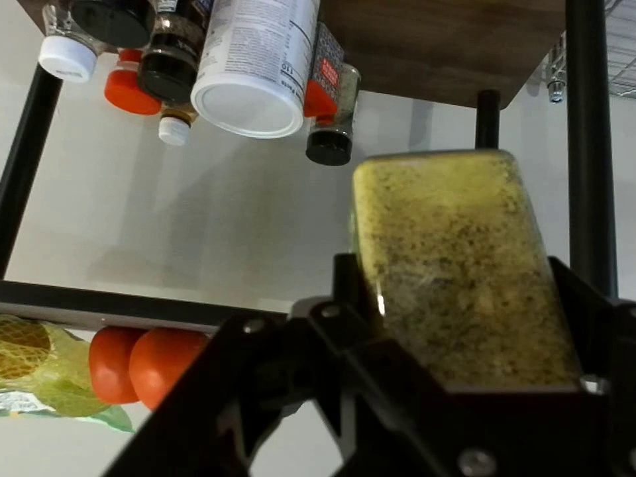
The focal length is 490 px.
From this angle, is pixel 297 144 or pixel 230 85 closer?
pixel 230 85

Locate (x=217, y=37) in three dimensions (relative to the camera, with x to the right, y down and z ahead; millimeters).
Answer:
(-88, -179, 441)

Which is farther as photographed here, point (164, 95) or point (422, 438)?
point (164, 95)

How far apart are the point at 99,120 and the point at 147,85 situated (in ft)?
1.03

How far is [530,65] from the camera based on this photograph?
54.5cm

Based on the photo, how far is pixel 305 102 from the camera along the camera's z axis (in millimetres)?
557

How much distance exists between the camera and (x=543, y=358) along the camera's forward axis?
0.425 feet

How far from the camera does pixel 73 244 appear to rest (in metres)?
0.70

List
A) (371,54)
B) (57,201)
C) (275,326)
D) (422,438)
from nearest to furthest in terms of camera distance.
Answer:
(422,438) < (275,326) < (371,54) < (57,201)

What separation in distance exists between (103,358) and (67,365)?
7.1cm

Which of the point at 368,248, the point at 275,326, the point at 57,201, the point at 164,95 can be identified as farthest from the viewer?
the point at 57,201

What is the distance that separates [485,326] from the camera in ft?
0.45

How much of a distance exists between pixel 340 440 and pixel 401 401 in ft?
0.11

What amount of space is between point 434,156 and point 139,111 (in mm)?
430

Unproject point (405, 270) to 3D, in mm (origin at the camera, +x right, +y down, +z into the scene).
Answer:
(27, 10, 146)

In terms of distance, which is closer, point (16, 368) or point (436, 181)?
point (436, 181)

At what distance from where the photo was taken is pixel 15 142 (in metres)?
0.57

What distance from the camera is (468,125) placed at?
764mm

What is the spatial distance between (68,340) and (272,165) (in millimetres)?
384

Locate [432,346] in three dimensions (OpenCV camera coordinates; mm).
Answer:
(33, 31, 135)

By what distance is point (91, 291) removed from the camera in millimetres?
281

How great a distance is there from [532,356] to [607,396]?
0.05 m

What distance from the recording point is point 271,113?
465 mm
